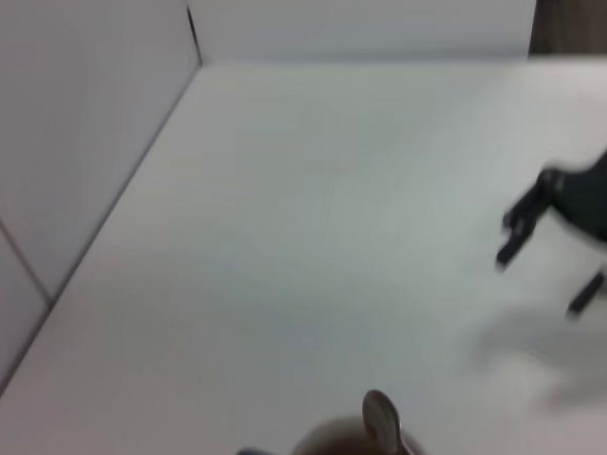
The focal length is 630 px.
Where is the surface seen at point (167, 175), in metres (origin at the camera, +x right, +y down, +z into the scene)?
(-0.141, -0.054, 0.655)

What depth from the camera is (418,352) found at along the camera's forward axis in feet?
1.533

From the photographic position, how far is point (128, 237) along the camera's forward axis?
59.0 cm

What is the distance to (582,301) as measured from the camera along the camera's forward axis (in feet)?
1.425

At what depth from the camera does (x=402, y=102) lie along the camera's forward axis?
71.0 cm

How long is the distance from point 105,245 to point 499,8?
0.495 metres

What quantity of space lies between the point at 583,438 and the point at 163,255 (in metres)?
0.360

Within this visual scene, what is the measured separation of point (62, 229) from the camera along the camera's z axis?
54.6 centimetres

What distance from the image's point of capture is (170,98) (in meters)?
0.734

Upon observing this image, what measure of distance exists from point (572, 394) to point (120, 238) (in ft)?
1.305

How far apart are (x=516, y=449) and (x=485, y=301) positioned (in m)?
0.122

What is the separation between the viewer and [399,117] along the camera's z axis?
691 millimetres

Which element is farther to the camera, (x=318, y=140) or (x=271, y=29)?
(x=271, y=29)

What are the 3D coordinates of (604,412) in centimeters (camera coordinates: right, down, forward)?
(19.6, 12.1, 42.0)

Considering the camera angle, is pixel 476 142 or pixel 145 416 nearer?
pixel 145 416

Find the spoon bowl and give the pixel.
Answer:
(381, 420)

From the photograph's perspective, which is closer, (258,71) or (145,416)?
(145,416)

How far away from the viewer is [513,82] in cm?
71.6
